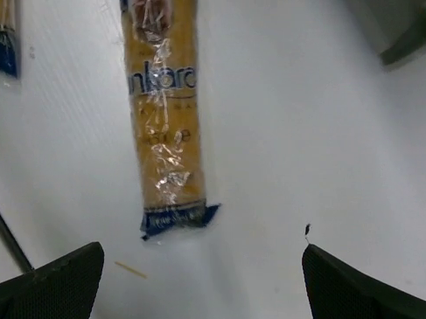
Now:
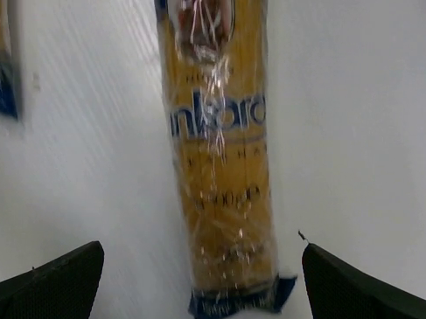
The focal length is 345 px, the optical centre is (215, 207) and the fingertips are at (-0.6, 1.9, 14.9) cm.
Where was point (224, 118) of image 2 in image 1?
[165, 81]
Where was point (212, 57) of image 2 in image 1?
[157, 39]
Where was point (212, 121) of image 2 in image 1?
[157, 83]
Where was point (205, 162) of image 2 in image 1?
[151, 112]
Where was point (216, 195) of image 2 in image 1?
[159, 135]
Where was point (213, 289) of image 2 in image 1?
[156, 205]
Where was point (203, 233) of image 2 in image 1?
[150, 164]
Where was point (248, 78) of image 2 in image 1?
[182, 54]
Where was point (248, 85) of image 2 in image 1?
[182, 59]
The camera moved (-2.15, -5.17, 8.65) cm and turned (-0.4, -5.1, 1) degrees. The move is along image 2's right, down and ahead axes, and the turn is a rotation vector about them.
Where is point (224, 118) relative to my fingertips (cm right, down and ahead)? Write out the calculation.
Match in image 1: (165, 81)
Lens distortion: small
Corrected for the turn = (165, 81) rotated by (0.4, 5.1, -1) degrees = (194, 80)
Disparity in y = 80 − 118 = -38 px
Pixels from centre = 80 − 207 = -127 px
Depth = (focal length × move down − pixels from centre × move ahead) ÷ disparity = (345 × (-5.17) − (-127) × 8.65) ÷ (-38) = (-1783.65 − (-1098.55)) ÷ (-38) = -685.1 ÷ (-38) = 18.0 cm
Right of the camera = (x − centre x) × depth ÷ focal length = (224 − 215) × 18.0 ÷ 345 = 0.5 cm
Down from the camera = (y − centre y) × depth ÷ focal length = (118 − 207) × 18.0 ÷ 345 = -4.6 cm
Offset = (right, down, depth) − fingertips = (0.5, -4.6, 18.0) − (-0.6, 1.9, 14.9) = (1.1, -6.5, 3.1) cm
Is that point where the fingertips would close? no
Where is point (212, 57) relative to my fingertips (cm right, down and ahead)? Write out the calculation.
Match in image 1: (157, 39)
Lens distortion: small
Corrected for the turn = (157, 39) rotated by (0.4, 5.1, -1) degrees = (185, 39)
Disparity in x = 185 − 212 = -27 px
Pixels from centre = 185 − 215 = -30 px
Depth = (focal length × move right − pixels from centre × move ahead) ÷ disparity = (345 × (-2.15) − (-30) × 8.65) ÷ (-27) = (-741.75 − (-259.5)) ÷ (-27) = -482.25 ÷ (-27) = 17.9 cm
Right of the camera = (x − centre x) × depth ÷ focal length = (212 − 215) × 17.9 ÷ 345 = -0.2 cm
Down from the camera = (y − centre y) × depth ÷ focal length = (57 − 207) × 17.9 ÷ 345 = -7.8 cm
Offset = (right, down, depth) − fingertips = (-0.2, -7.8, 17.9) − (-0.6, 1.9, 14.9) = (0.4, -9.7, 3.0) cm
Is that point where the fingertips would close? no
